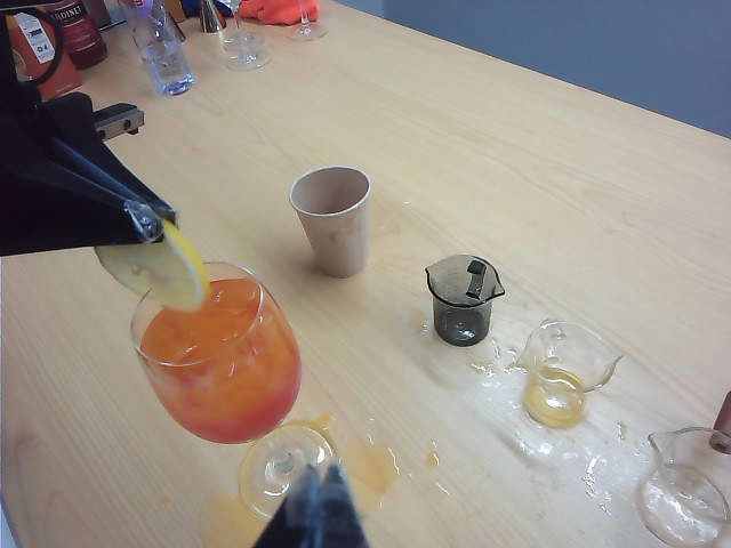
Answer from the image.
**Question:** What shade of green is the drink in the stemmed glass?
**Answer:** It is orange-red, not green.

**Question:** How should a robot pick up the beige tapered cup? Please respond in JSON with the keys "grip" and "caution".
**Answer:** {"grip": "Close gently around the sides and keep the cup upright", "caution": "Avoid squeezing hard, as the cup may deform"}

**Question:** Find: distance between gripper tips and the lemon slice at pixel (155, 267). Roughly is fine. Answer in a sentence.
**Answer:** Measured from the fingertips, the lemon slice at pixel (155, 267) is 179mm away.

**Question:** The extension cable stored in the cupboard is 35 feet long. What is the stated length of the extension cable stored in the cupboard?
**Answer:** The extension cable is stated to be 35 feet long.

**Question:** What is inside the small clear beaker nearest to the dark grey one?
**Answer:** An amber liquid.

